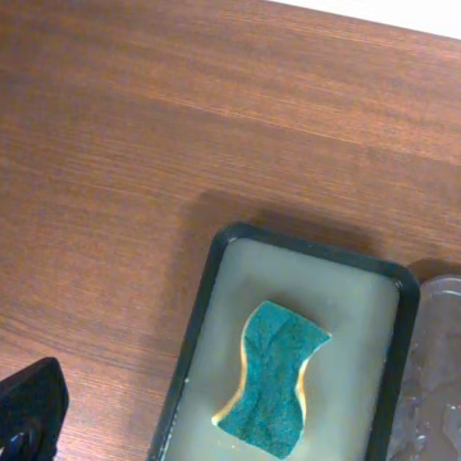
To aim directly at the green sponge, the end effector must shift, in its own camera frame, down.
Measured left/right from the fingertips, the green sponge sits 9 mm left.
